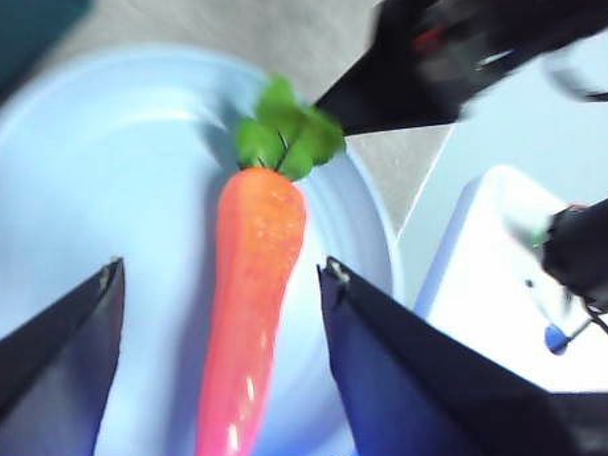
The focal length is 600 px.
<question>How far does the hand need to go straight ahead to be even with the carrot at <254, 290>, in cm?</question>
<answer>13.1 cm</answer>
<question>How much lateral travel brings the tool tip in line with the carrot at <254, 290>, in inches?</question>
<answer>Right: 0.6 in</answer>
